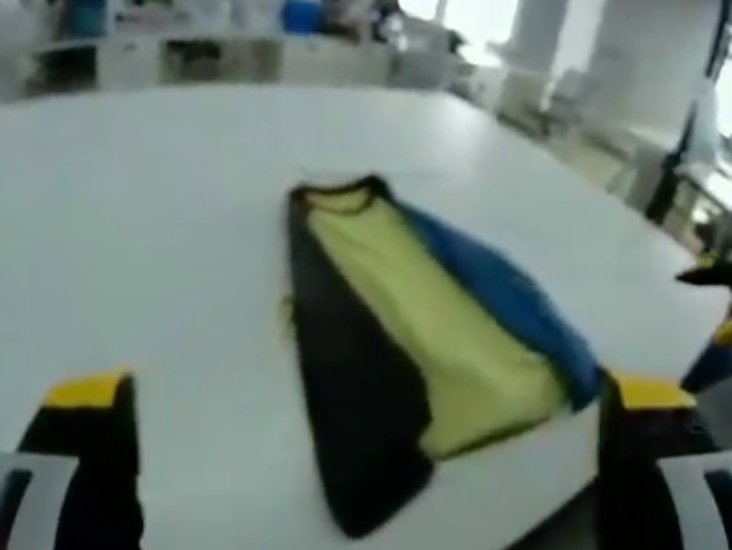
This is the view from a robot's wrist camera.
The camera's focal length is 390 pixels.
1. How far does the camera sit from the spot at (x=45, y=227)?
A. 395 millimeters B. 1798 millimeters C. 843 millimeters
A
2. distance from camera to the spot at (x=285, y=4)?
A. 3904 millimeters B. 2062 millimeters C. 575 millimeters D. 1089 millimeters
B
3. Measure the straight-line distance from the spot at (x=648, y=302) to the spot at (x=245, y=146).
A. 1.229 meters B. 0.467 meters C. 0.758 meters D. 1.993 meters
C
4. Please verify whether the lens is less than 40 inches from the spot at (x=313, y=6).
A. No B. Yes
A
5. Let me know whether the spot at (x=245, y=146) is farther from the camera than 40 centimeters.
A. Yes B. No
A
